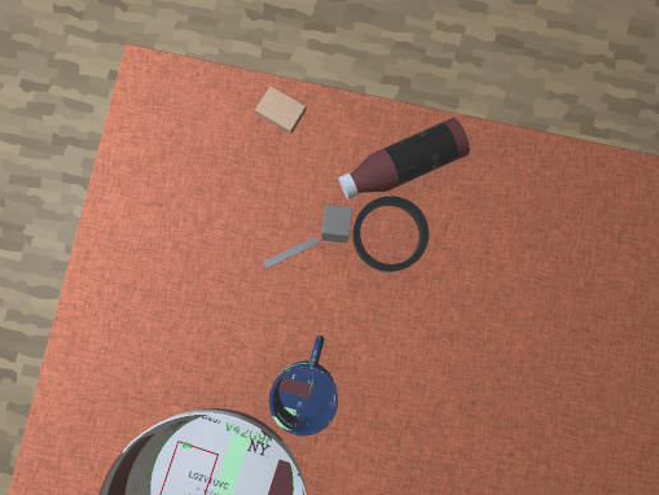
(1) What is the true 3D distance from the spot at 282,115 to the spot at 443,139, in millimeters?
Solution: 202
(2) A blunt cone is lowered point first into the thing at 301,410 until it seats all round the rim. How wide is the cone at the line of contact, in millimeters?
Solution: 69
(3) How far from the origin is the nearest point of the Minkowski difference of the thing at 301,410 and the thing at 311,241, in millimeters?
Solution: 106
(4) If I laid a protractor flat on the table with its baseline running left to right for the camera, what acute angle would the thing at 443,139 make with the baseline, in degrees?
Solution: 25
